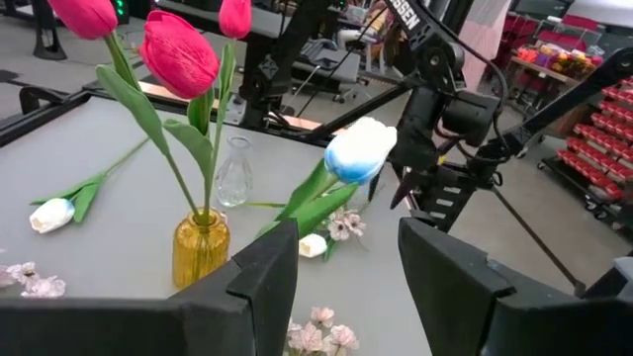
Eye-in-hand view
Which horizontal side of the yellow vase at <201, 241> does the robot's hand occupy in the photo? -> right
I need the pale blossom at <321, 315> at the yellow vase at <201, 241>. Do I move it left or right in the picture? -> left
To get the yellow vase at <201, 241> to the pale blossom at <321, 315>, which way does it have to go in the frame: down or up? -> down
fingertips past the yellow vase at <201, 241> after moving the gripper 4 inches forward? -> No.
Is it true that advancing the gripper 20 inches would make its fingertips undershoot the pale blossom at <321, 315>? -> No.
